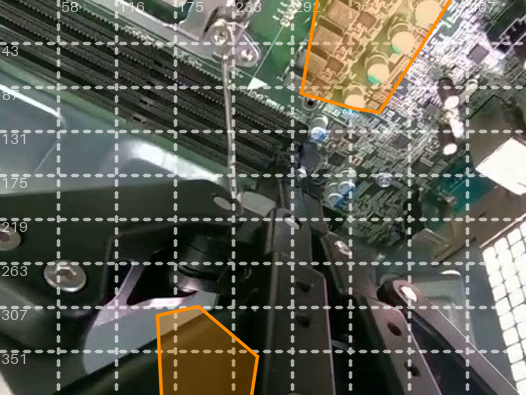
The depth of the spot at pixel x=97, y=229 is 8.2 cm.
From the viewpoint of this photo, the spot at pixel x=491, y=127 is 17.7 cm away.
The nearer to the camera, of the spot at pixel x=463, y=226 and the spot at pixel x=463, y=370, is the spot at pixel x=463, y=370.
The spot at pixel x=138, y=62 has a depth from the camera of 19.1 cm.
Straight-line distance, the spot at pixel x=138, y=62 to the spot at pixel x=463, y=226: 15.4 cm.
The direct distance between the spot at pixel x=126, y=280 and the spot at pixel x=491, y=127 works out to 14.6 cm.
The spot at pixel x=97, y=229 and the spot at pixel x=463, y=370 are 8.0 cm apart.
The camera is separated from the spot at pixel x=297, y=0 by 16.8 cm.
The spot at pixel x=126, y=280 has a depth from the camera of 9.5 cm.
